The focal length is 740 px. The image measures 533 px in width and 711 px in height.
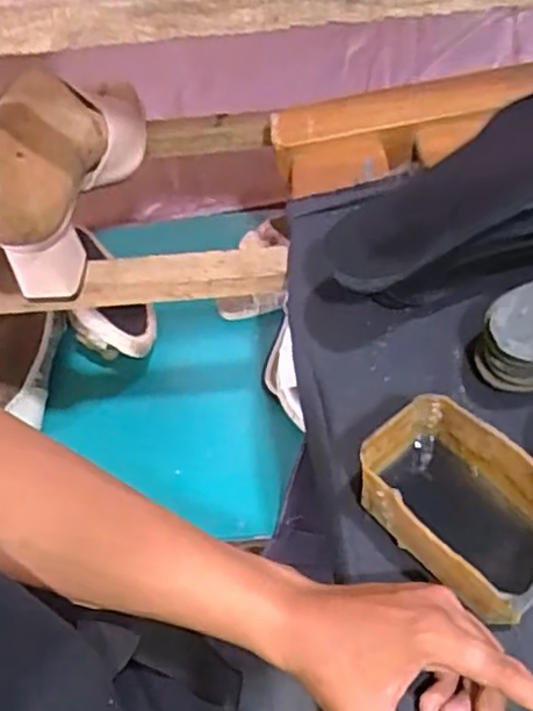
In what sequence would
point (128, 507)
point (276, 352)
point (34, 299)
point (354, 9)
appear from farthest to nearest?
point (276, 352) > point (34, 299) > point (354, 9) > point (128, 507)

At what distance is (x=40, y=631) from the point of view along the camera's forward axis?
31.3 centimetres

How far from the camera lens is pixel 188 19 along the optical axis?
1.535 ft

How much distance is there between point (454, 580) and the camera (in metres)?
0.40

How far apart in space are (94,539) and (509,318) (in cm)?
28.0

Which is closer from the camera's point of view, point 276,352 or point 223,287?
point 223,287

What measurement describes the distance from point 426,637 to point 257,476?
0.42 metres

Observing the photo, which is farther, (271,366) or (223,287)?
(271,366)

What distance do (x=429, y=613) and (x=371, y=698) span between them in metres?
0.05

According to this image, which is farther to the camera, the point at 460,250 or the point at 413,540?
the point at 460,250

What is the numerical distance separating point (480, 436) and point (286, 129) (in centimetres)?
34.7

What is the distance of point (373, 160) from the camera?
0.64 m

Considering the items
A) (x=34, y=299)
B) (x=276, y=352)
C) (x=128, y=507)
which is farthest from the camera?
(x=276, y=352)

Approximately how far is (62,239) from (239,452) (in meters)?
0.29

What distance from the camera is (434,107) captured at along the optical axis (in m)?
0.64

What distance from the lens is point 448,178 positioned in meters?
0.52

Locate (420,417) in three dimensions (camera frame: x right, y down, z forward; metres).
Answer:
(0.093, 0.039, 0.441)

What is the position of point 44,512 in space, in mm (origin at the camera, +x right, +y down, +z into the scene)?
(-106, 77, 355)

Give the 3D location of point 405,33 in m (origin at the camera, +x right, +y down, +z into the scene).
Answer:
(0.165, -0.362, 0.934)

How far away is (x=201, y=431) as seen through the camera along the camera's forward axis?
810mm

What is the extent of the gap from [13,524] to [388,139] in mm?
456

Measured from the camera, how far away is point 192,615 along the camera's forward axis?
1.236ft

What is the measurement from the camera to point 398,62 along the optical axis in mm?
980
